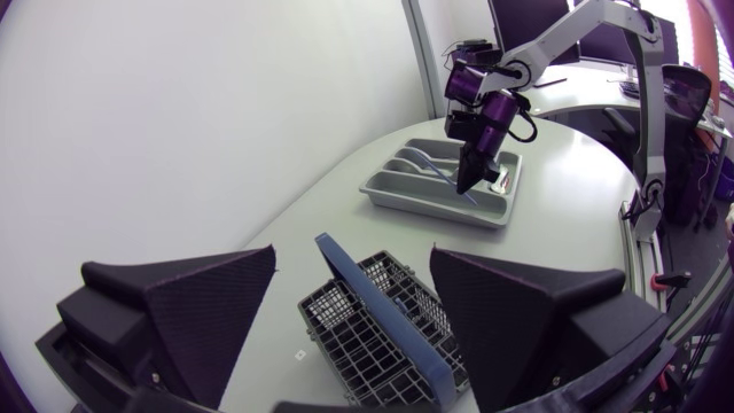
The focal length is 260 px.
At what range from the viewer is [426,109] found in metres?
1.482

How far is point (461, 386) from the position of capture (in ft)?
0.591

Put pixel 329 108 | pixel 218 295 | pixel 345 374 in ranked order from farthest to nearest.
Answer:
pixel 329 108
pixel 345 374
pixel 218 295

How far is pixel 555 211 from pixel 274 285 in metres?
0.638

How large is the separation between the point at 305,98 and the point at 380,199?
0.423m

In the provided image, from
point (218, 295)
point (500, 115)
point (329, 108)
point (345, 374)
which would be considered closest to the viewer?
point (218, 295)

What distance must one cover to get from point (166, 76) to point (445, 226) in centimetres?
72.6

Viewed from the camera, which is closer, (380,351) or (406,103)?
(380,351)

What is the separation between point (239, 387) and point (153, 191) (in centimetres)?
45.9

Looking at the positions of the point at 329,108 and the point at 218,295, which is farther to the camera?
the point at 329,108

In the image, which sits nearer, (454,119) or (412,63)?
(454,119)

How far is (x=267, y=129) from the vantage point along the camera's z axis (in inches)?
27.86

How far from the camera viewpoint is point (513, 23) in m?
0.916

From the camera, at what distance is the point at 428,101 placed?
3.348 feet

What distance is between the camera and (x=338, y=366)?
0.236 metres

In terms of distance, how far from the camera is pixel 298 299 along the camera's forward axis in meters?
0.473

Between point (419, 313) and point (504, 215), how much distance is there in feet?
0.983

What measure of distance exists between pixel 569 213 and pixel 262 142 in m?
0.801

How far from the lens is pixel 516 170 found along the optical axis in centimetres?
54.7

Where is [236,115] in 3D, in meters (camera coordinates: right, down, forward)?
(-0.318, -0.192, 0.624)

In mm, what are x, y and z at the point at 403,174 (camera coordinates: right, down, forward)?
(116, -30, 638)

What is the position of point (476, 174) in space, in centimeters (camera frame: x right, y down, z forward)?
(19.7, -2.0, 39.4)

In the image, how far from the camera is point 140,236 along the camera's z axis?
0.447m
